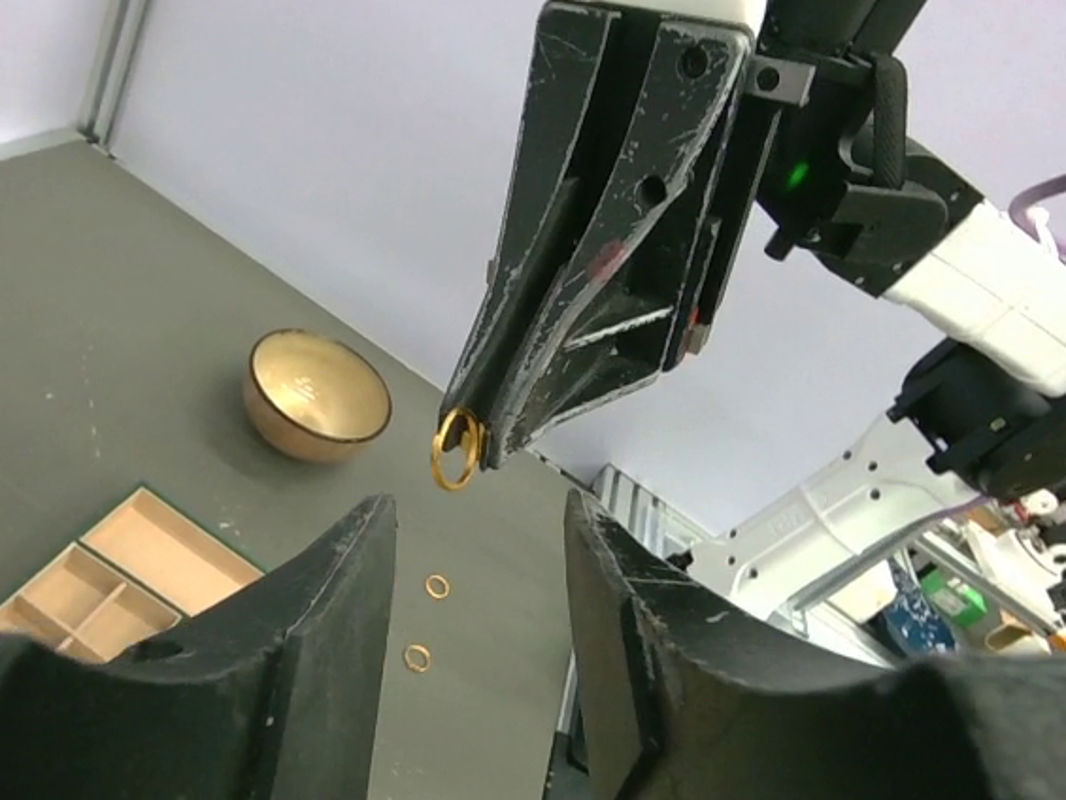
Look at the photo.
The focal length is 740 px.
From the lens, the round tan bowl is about 0.681 m away.
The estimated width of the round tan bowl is 0.123 m.
